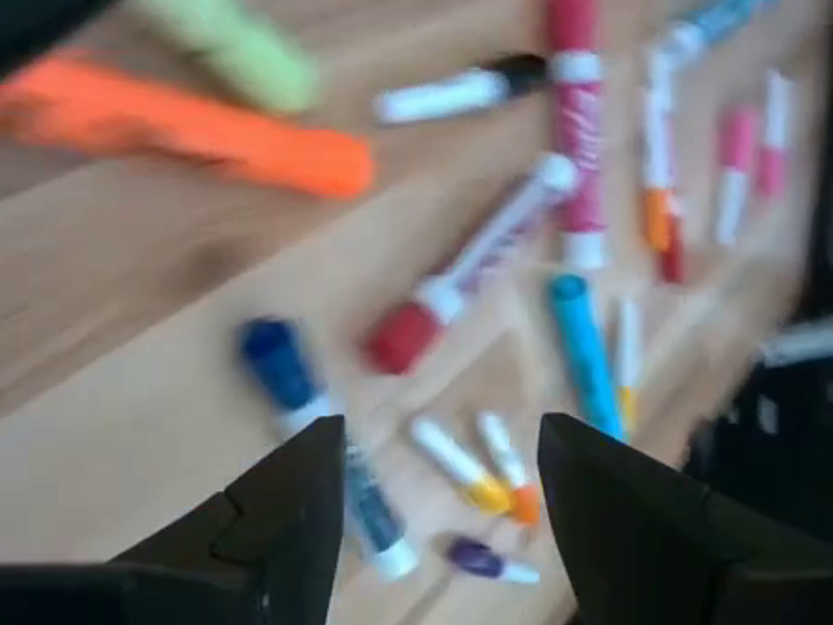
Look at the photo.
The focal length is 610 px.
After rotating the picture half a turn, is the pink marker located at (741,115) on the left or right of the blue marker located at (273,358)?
Left
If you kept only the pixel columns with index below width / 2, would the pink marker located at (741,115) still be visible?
No
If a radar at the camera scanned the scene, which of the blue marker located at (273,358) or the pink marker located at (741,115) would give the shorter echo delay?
The blue marker
